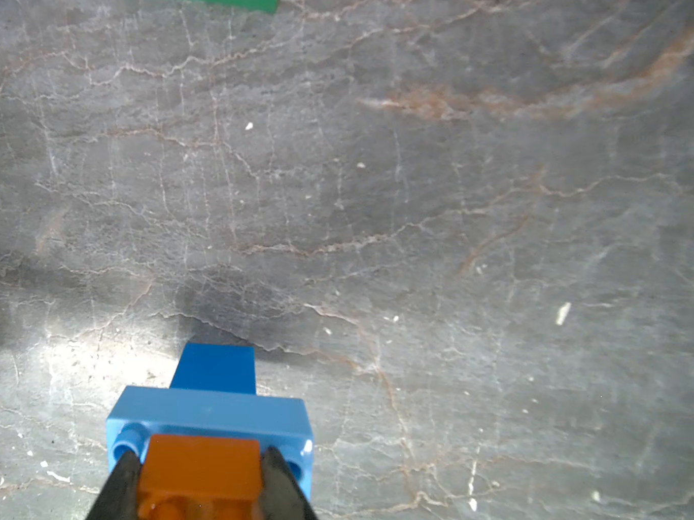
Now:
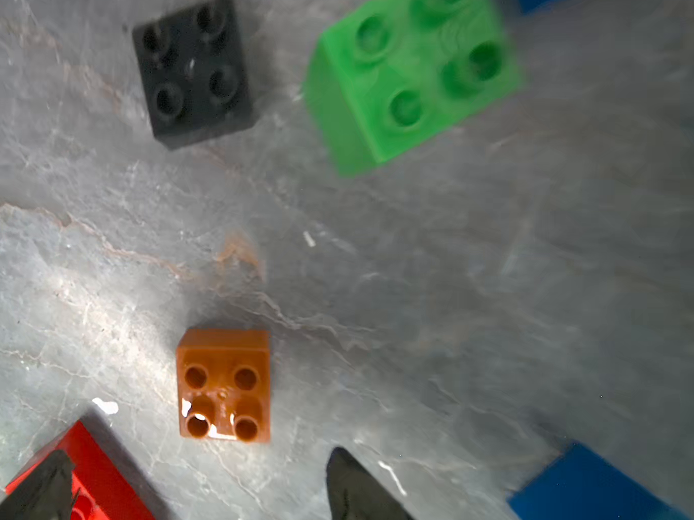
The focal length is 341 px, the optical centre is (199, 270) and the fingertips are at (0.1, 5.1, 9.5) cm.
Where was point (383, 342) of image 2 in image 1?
[20, 258]
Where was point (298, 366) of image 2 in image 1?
out of view
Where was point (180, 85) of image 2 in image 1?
out of view
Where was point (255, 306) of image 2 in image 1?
out of view
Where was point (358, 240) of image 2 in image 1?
out of view
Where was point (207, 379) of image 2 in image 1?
out of view
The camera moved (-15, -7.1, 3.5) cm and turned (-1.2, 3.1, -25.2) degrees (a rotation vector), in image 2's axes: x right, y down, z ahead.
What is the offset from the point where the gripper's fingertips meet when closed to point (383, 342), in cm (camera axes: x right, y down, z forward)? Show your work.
Match in image 1: (20, 258)
Lens distortion: small
Without the rotation = (20, 258) rotated by (1.2, -3.1, 25.2) degrees = (20, 169)
Parallax in x = 20 − 383 = -363 px
Pixels from centre = 20 − 199 = -179 px
Depth = (focal length × move right − pixels from centre × move ahead) / parallax = (341 × (-15) − (-179) × 3.5) / (-363) = (-5115 − (-626.5)) / (-363) = -4488.5 / (-363) = 12.4 cm
Right of the camera ≈ 6.7 cm
Down from the camera ≈ 2.4 cm
Offset = (right, down, depth) − fingertips = (6.7, 2.4, 12.4) − (0.1, 5.1, 9.5) = (6.6, -2.7, 2.9) cm
Between the fingers? no
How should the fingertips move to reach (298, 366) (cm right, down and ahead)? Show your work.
Match in image 1: out of view, so can't triangulate
Depth by eye ≈ 13.0 cm
Right of the camera ≈ 3.8 cm
Down from the camera ≈ 3.4 cm
Offset = (right, down, depth) − fingertips = (3.8, 3.4, 13.0) − (0.1, 5.1, 9.5) = (3.7, -1.7, 3.5) cm
Between the fingers? no
